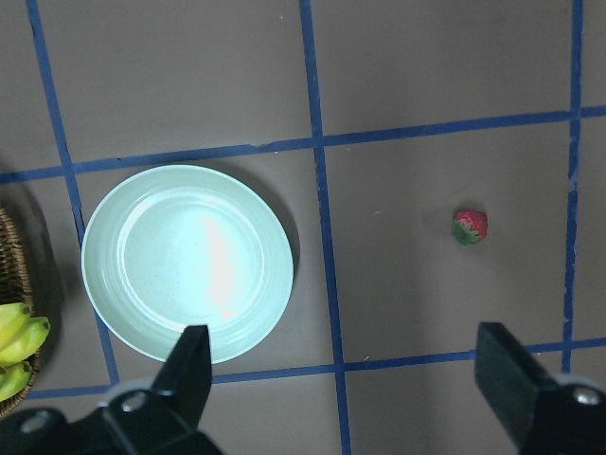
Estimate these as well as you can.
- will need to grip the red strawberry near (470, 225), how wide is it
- The breadth of the red strawberry near (470, 225) is about 3.1 cm.
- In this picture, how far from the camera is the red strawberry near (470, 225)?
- The red strawberry near (470, 225) has a depth from the camera of 40.6 cm.
